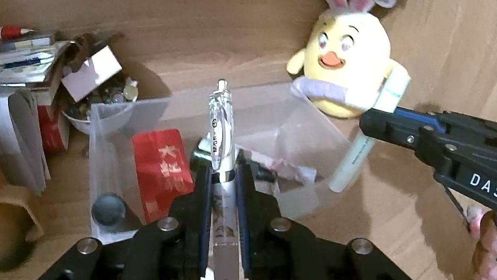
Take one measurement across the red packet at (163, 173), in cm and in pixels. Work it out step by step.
Physical size ≈ 5.4 cm
Endpoints: (137, 179), (189, 169)
Apparent size = √((189 − 137)² + (179 − 169)²) = 53 px
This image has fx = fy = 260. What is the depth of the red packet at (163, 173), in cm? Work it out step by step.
Distance = focal length × physical size ÷ apparent size = 260 × 5.4 ÷ 53 = 26.5 cm
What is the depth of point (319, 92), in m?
0.373
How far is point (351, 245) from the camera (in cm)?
6.5
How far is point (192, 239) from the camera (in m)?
0.074
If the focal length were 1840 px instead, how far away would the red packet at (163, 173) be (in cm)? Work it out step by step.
Distance = focal length × physical size ÷ apparent size = 1840 × 5.4 ÷ 53 = 187.5 cm
